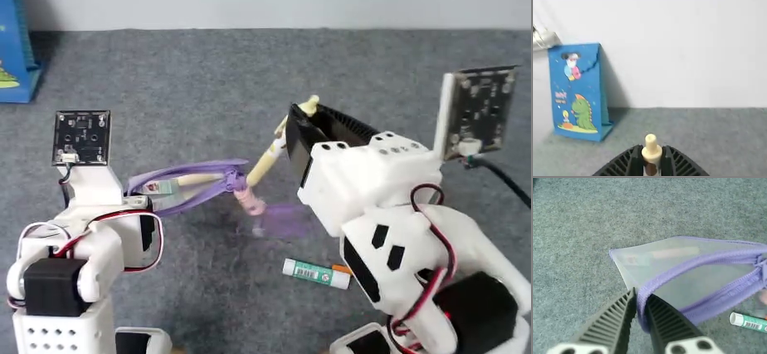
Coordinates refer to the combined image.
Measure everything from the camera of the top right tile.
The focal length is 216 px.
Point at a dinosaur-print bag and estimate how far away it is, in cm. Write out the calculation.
Position in the image: (579, 92)
Edge pixels: (576, 44), (584, 139)
Apparent span = sqrt((584 - 576)^2 + (139 - 44)^2) = 95 px
Real span ≈ 27.0 cm
Depth = focal length * real span / apparent span = 216 * 27.0 / 95 = 61.4 cm
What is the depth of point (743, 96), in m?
0.53
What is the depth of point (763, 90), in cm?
50.2
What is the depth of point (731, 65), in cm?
48.9
